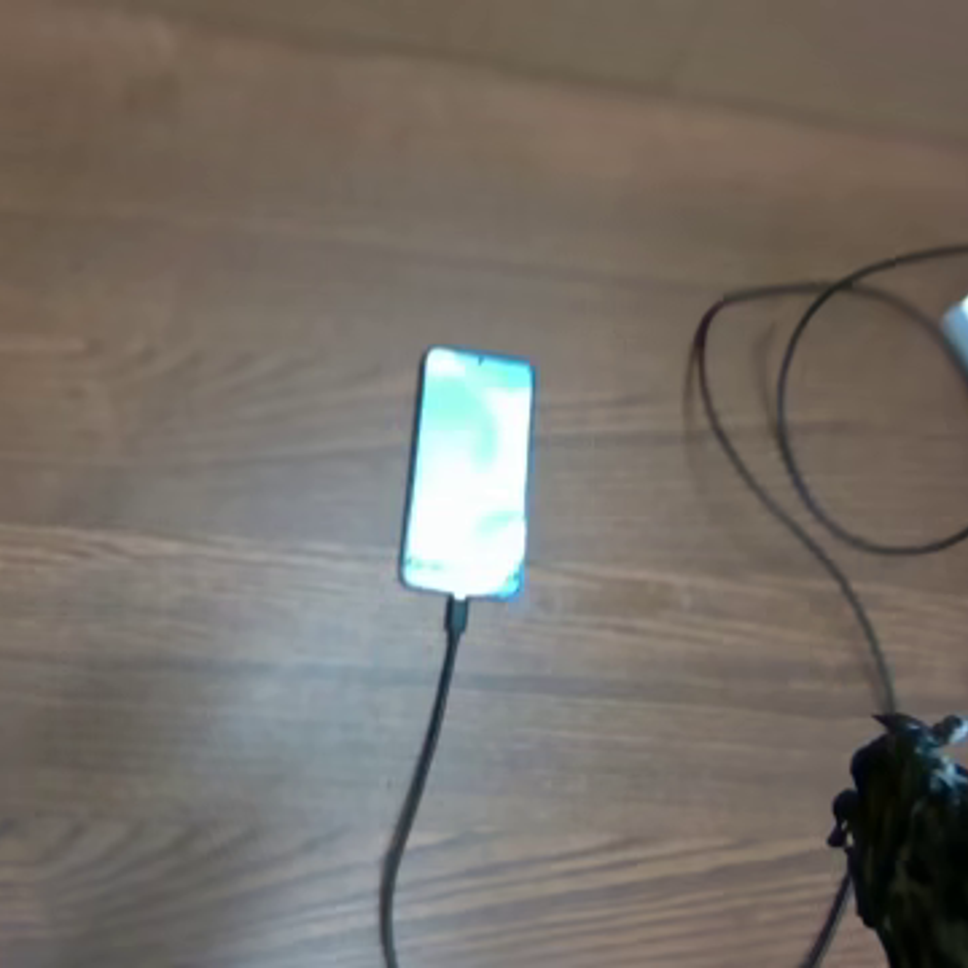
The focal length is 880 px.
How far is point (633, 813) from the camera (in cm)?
52.3
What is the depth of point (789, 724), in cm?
55.5
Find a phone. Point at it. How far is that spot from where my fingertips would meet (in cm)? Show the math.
Where the fingertips would meet: pixel (372, 795), depth: about 9.5 cm
Phone: pixel (466, 522), depth: about 54.5 cm
Forward = object depth - fingertip depth = 54.5 - 9.5 = 45.0 cm
Right of the fingertips: about 5.4 cm
Down from the fingertips: about -1.1 cm
Total distance = sqrt(forward^2 + right^2 + down^2) = sqrt(45.0^2 + 5.4^2 + (-1.1)^2) = 45.3 cm
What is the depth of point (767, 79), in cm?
65.7
